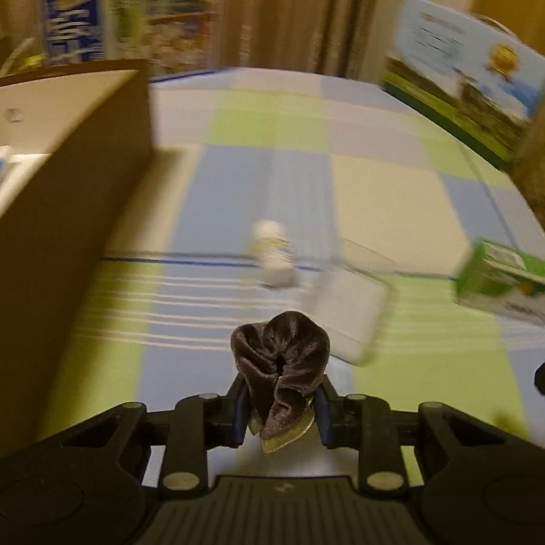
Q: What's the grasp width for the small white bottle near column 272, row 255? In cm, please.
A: Roughly 2.6 cm
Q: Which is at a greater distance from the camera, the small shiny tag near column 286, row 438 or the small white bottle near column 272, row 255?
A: The small white bottle
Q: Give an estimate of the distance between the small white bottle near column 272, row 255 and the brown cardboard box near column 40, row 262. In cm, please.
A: Roughly 16.1 cm
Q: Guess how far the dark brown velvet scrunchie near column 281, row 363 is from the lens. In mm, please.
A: Roughly 129 mm
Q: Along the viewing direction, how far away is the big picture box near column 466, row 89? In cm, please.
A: Roughly 41.0 cm
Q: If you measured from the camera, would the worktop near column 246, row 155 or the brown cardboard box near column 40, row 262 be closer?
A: The brown cardboard box
